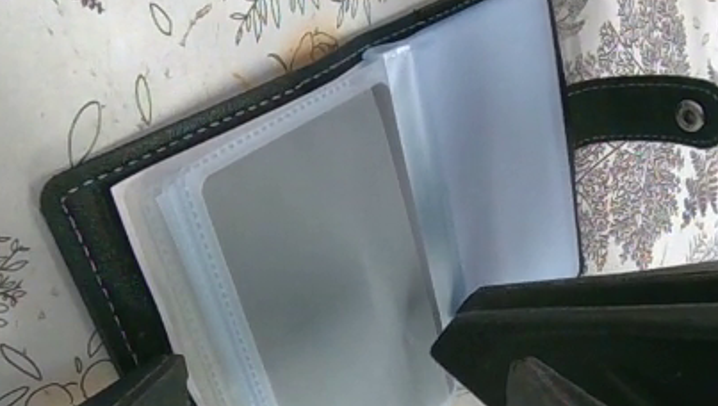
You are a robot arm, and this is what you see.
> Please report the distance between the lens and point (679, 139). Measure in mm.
232 mm.
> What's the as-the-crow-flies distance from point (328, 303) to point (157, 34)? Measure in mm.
64 mm.
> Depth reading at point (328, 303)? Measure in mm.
165 mm.
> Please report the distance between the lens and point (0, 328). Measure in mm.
128 mm.
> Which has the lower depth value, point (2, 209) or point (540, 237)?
Point (2, 209).
